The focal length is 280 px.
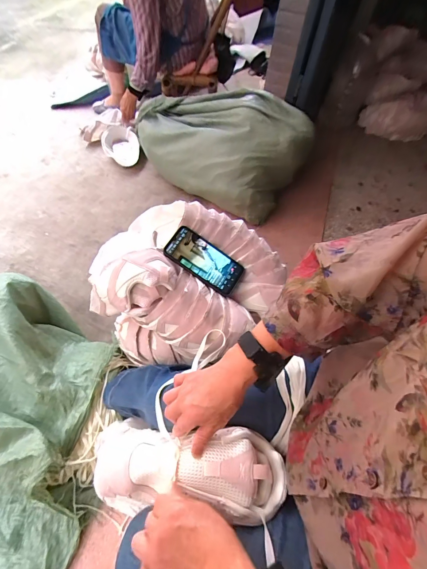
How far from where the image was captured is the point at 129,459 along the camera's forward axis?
378mm

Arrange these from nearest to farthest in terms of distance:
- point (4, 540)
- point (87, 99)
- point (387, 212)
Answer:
1. point (4, 540)
2. point (387, 212)
3. point (87, 99)

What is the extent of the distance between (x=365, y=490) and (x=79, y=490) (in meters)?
0.718

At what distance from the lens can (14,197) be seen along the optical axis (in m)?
1.362

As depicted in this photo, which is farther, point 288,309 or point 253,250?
point 253,250

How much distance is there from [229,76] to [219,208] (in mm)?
1328

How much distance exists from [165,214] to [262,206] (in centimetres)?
57.8

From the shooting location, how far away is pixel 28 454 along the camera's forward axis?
60.6 cm

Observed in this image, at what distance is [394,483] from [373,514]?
43 mm

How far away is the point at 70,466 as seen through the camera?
0.688 metres

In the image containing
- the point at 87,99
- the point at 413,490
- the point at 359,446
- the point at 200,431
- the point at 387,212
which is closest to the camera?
the point at 413,490

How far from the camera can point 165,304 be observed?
538mm

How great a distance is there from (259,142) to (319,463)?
106.8cm

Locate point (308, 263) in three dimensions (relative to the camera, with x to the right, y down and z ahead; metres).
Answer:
(0.122, -0.027, 0.363)

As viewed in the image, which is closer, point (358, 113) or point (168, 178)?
point (168, 178)

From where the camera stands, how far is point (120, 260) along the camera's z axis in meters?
0.525

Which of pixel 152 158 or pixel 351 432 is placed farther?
pixel 152 158

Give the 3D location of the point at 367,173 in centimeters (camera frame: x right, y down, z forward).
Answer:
(78.9, -57.0, 144.9)

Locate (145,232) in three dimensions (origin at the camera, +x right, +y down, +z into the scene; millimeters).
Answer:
(-178, -135, 741)

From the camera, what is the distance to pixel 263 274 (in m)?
0.623

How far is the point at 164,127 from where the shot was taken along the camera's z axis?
1.209 metres

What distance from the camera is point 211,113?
1.145 m

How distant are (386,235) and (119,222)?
1145 mm
